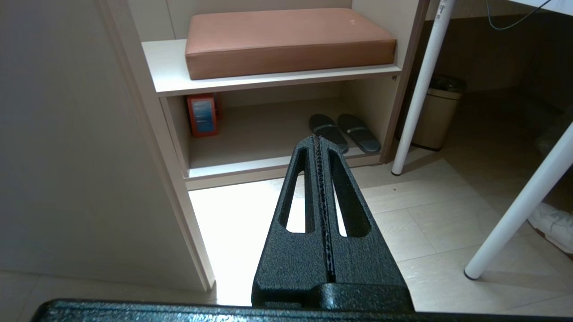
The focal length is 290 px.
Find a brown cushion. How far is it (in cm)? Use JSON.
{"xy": [253, 43], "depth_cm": 92.7}
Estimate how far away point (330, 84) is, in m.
1.526
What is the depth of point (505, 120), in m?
1.514
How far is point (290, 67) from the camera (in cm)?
95.5
